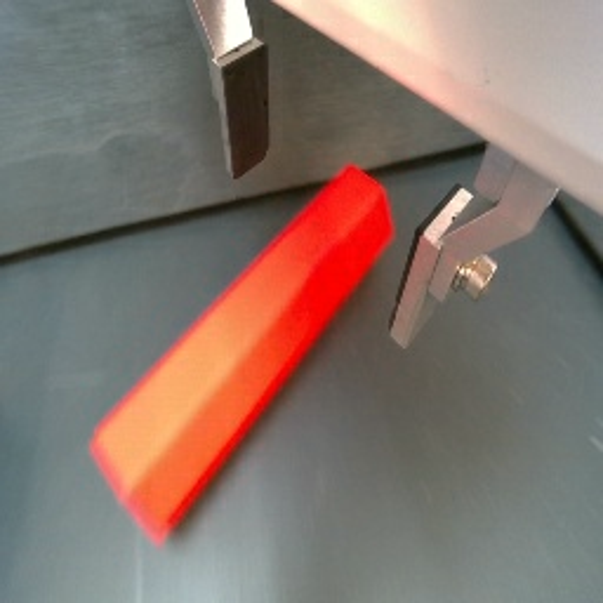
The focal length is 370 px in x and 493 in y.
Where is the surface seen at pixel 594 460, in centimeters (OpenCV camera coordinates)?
(13.0, 5.1, 15.9)

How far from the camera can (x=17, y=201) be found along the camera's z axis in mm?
202

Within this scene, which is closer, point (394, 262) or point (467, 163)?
point (394, 262)

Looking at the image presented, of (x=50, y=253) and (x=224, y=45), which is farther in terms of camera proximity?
(x=50, y=253)

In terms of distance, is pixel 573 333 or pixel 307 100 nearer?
pixel 573 333

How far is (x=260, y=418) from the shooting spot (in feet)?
0.55

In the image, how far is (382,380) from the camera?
0.580 feet

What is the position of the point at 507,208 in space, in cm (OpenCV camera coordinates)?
(5.2, -1.7, 8.9)

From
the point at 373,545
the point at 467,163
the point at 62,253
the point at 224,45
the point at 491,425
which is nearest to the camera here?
the point at 224,45

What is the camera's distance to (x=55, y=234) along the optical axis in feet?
0.68

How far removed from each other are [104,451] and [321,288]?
3.83 inches

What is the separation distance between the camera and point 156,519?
0.422 feet

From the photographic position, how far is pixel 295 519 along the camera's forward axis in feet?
0.49

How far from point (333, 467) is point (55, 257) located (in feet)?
0.59

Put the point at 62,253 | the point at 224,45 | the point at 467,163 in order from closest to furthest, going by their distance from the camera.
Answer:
the point at 224,45, the point at 62,253, the point at 467,163

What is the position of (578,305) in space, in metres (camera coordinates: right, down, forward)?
(0.152, 0.000, 0.195)

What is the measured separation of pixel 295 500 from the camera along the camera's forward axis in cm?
15.3

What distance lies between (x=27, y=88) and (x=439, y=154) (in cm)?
24.8

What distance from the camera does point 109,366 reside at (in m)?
0.18

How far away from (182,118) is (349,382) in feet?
0.47

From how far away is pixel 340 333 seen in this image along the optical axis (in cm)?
18.9

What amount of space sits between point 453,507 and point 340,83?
18.1cm
